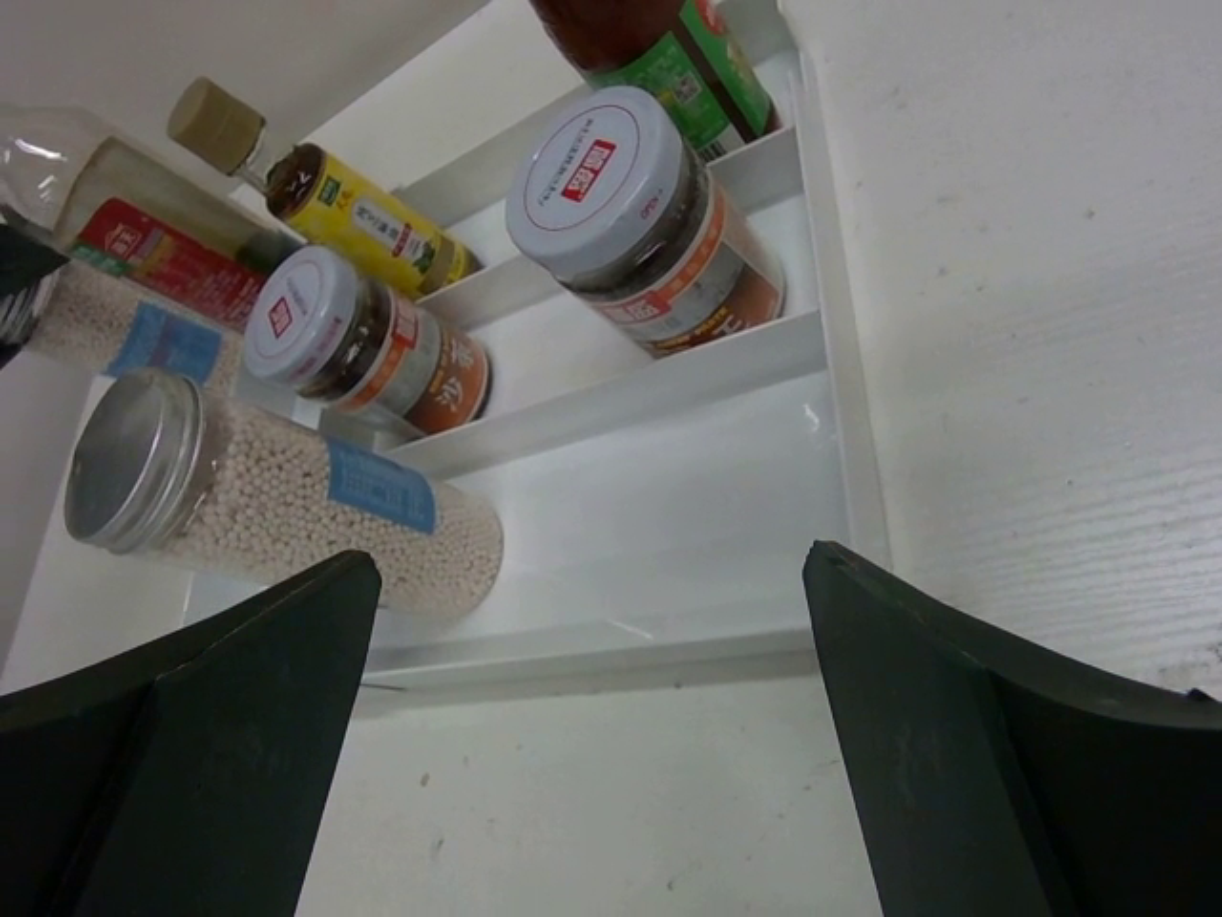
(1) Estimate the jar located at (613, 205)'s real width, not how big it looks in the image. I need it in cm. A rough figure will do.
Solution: 6 cm.
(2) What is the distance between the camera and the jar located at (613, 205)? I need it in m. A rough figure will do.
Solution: 0.22 m.
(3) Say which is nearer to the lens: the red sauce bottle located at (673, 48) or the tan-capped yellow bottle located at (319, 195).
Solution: The red sauce bottle.
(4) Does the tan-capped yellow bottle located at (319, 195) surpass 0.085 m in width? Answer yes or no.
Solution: No.
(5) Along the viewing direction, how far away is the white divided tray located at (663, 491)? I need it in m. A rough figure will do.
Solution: 0.29 m.
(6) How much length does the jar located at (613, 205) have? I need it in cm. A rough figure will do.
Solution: 9 cm.
